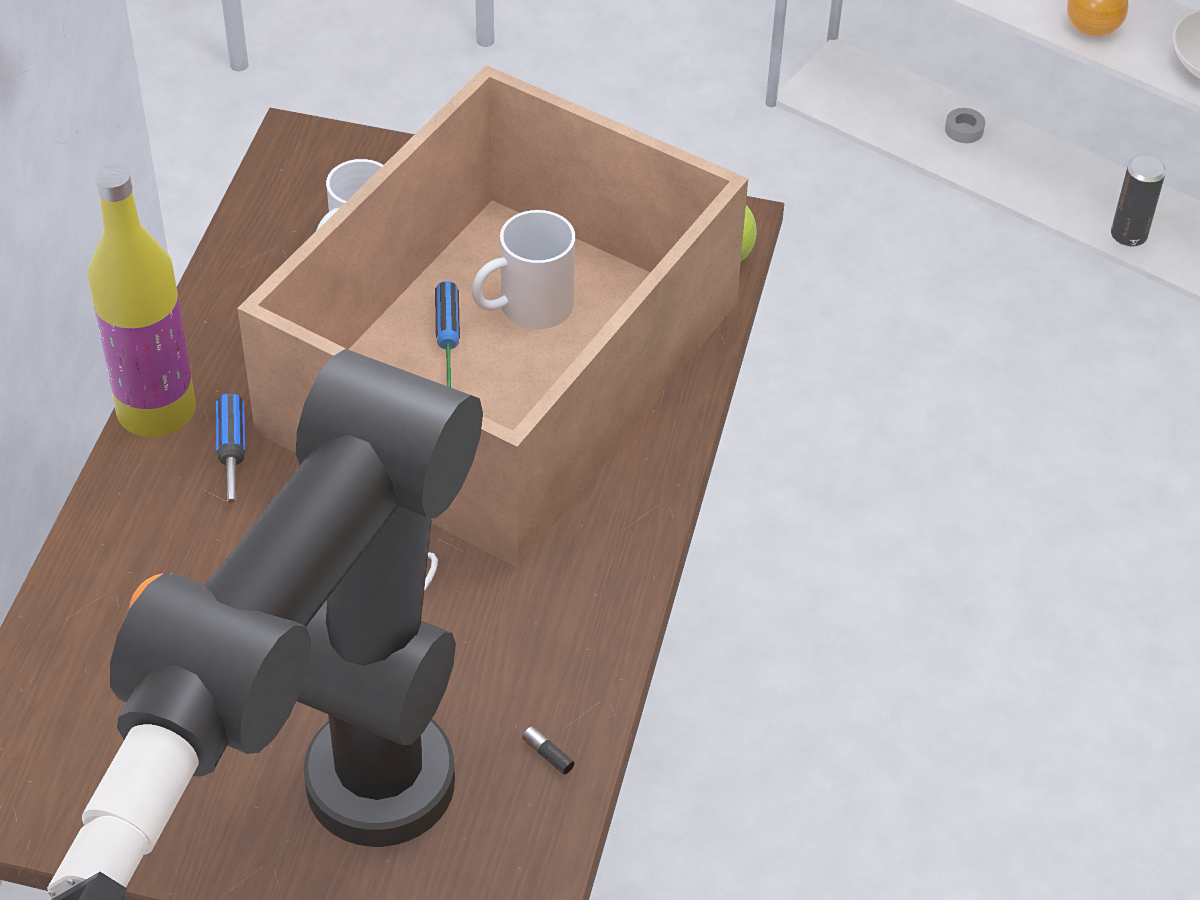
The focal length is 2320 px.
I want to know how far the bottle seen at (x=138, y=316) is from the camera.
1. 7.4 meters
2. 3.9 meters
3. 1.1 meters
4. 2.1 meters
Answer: 4.
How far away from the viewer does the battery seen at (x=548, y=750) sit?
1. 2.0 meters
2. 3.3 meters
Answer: 1.
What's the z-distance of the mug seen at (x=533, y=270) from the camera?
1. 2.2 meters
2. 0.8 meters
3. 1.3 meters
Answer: 1.
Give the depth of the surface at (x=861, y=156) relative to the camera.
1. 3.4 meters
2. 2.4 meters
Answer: 1.
